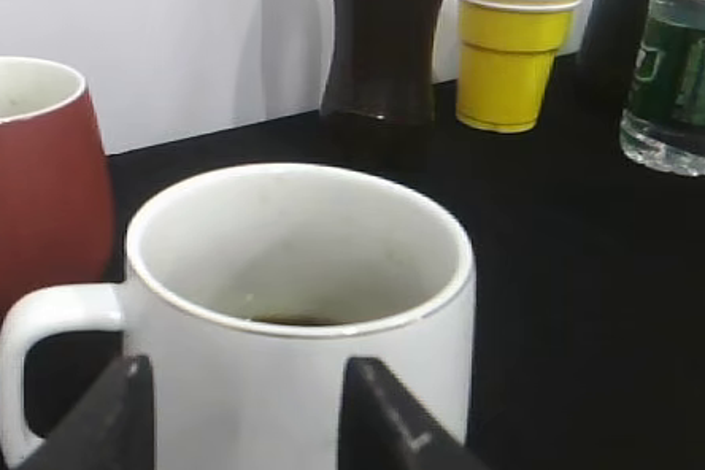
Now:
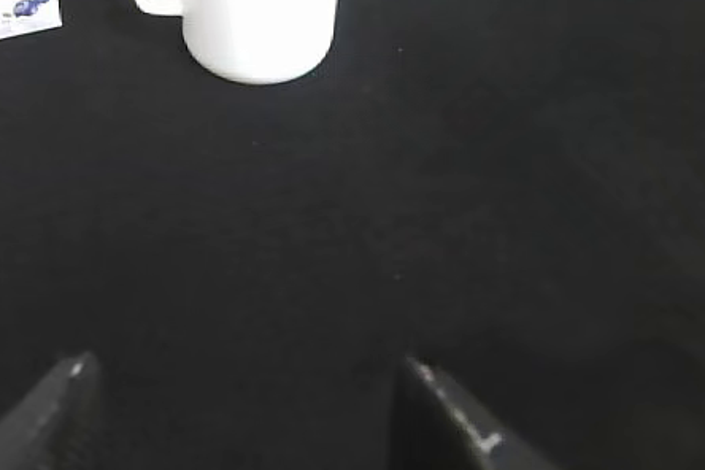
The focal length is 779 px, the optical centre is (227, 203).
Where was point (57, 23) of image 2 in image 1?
out of view
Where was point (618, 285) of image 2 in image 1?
out of view
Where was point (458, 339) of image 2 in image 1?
out of view
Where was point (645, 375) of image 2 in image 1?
out of view
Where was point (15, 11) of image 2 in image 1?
out of view
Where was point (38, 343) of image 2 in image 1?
out of view
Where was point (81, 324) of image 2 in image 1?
out of view
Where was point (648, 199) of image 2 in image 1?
out of view
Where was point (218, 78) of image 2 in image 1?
out of view
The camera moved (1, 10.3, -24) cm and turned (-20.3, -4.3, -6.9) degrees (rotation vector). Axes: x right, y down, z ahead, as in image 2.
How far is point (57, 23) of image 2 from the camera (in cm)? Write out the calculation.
Same point in image 1: out of view, so can't triangulate
Estimated depth ≈ 47.2 cm
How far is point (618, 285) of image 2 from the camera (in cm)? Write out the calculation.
Same point in image 1: out of view, so can't triangulate
Estimated depth ≈ 36.0 cm
